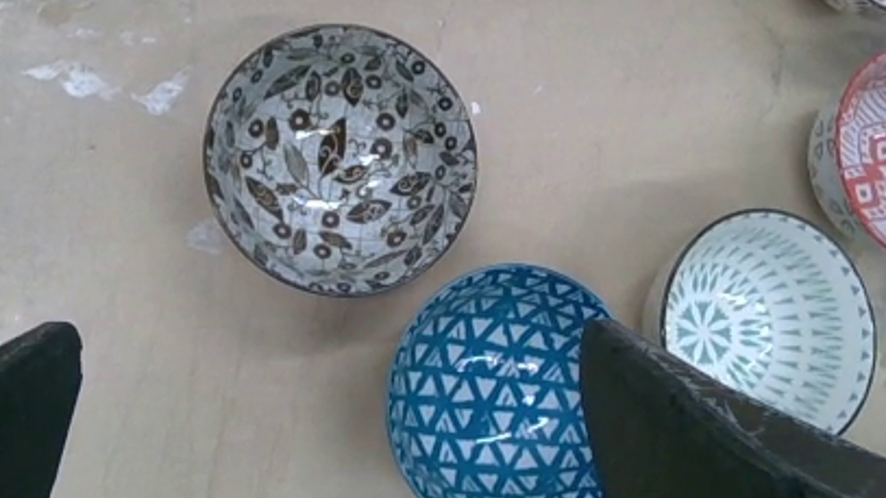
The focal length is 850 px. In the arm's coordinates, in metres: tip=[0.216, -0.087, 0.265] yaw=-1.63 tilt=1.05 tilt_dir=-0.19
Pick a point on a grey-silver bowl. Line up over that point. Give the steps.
Grey-silver bowl: pixel (340, 159)
Where the gripper would land: (225, 356)
Gap right in the image: about 0.051 m
Gap up in the image: about 0.092 m
Image right, in the arm's axes = (cos(yaw), sin(yaw)) = (cos(-1.63), sin(-1.63)) = (-0.059, -0.998)
Image up, in the arm's axes = (-sin(yaw), cos(yaw)) = (0.998, -0.059)
Move = gap right * image right + gap up * image up = 0.051 * (-0.059, -0.998) + 0.092 * (0.998, -0.059) = (0.089, -0.056) m
Target = tip + move = (0.216, -0.087) + (0.089, -0.056) = (0.305, -0.143) m
Length of the move = sqrt(0.089^2 + (-0.056)^2) = 0.105 m
Lined up to begin with (within 0.02 m)? 0.105 >= 0.02, so no
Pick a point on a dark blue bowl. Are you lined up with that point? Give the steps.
Dark blue bowl: pixel (506, 401)
Where the gripper would land: (225, 356)
Gap right in the image: about 0.132 m
Gap up in the image: about -0.021 m
Image right, in the arm's axes = (cos(yaw), sin(yaw)) = (cos(-1.63), sin(-1.63)) = (-0.059, -0.998)
Image up, in the arm's axes = (-sin(yaw), cos(yaw)) = (0.998, -0.059)
Move = gap right * image right + gap up * image up = 0.132 * (-0.059, -0.998) + (-0.021) * (0.998, -0.059) = (-0.029, -0.130) m
Target = tip + move = (0.216, -0.087) + (-0.029, -0.130) = (0.187, -0.217) m
Length of the move = sqrt((-0.029)^2 + (-0.130)^2) = 0.133 m
Lined up (within 0.02 m)? 0.133 >= 0.02, so no
